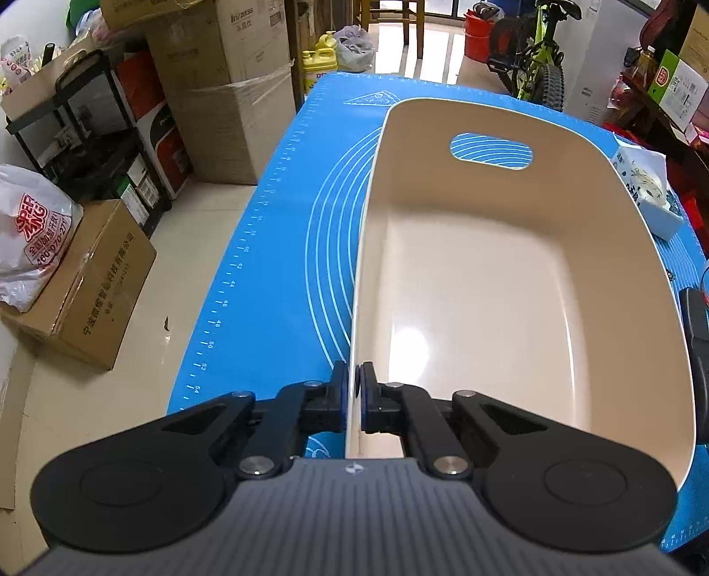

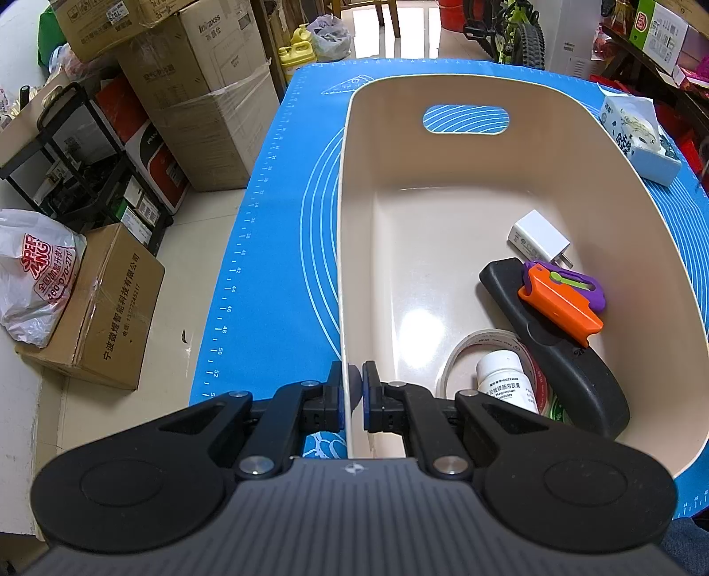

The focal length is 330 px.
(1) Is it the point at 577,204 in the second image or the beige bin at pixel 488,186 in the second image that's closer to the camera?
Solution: The point at 577,204 in the second image
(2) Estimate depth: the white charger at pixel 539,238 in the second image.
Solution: 0.241 m
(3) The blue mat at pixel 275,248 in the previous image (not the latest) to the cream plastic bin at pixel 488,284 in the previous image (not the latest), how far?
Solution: 0.193 m
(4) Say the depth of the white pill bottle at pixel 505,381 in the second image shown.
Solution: 0.181 m
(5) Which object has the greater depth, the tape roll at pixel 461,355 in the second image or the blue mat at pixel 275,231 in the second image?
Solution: The blue mat
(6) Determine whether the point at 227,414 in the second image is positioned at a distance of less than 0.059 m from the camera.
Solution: Nope
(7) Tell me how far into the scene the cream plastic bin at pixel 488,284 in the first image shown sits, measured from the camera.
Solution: 0.273 m
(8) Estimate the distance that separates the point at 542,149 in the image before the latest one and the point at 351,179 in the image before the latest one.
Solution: 0.198 m
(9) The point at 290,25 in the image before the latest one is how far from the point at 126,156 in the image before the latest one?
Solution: 0.677 m
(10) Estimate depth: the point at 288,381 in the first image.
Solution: 0.234 m
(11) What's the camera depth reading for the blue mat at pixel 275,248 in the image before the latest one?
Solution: 0.295 m
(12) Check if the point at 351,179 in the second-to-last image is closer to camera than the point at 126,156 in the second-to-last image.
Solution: Yep
